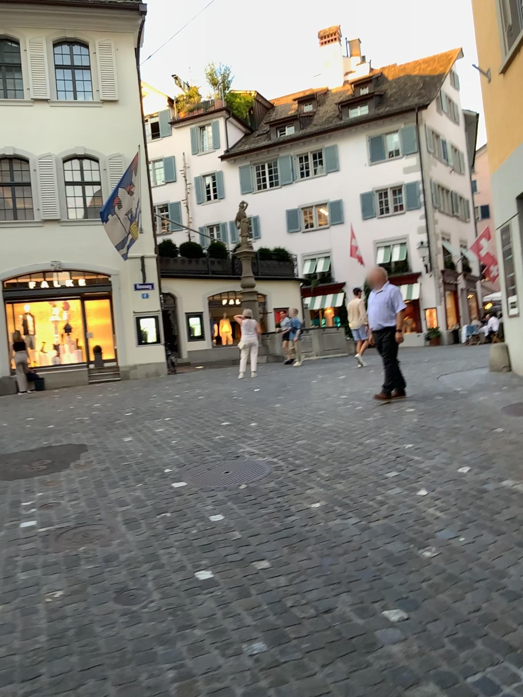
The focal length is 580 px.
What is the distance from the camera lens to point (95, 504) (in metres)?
4.12

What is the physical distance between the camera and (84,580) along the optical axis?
2.94 m

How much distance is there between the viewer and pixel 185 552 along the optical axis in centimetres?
319

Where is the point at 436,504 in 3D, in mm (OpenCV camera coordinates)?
(1114, 1033, 3688)

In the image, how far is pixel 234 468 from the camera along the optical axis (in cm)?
479

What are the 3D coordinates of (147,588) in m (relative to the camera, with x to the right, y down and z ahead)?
(-0.55, 1.20, 2.82)

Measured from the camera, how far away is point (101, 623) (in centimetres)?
253

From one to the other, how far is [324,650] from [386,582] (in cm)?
60

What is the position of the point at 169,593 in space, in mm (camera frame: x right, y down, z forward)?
(-434, 1199, 2758)

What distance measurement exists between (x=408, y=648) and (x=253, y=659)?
608 millimetres

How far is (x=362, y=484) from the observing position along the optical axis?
13.6 ft

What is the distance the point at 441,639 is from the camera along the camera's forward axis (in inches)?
91.0

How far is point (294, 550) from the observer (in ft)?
10.4

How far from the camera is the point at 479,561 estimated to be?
115 inches
